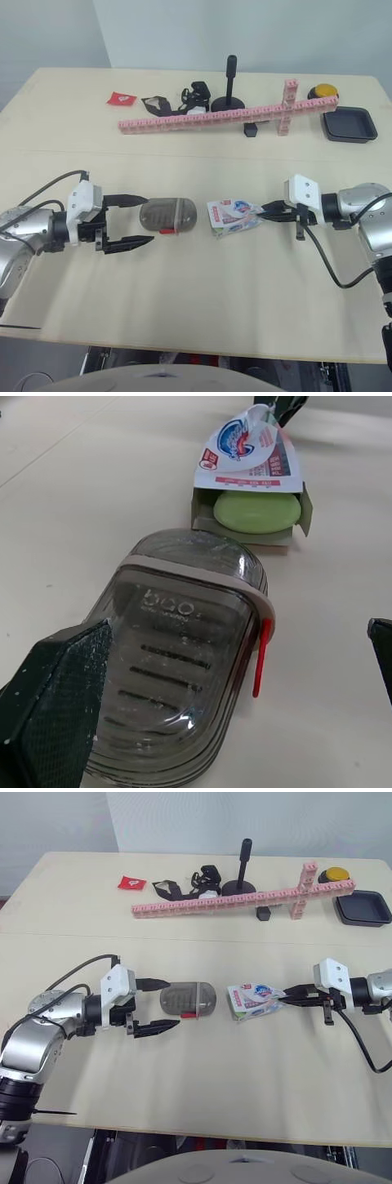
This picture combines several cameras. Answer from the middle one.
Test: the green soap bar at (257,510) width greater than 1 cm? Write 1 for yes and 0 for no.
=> 1
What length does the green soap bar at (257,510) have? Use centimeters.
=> Best guess, 4.8 cm.
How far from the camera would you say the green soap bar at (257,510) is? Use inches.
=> Estimated at 8.2 in.
